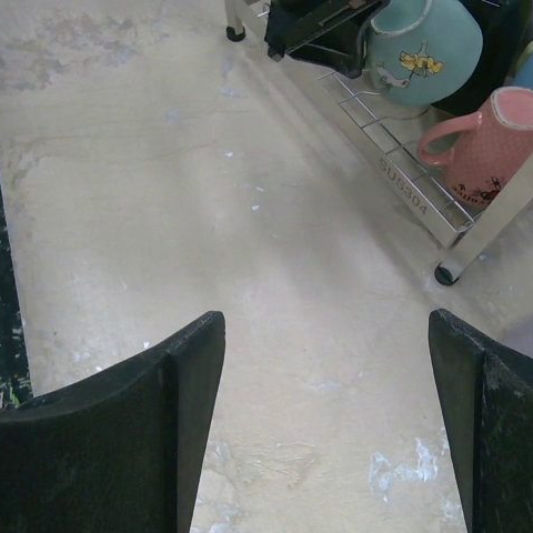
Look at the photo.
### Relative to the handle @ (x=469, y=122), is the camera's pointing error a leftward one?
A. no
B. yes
B.

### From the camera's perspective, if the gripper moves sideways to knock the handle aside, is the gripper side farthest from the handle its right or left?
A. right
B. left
B.

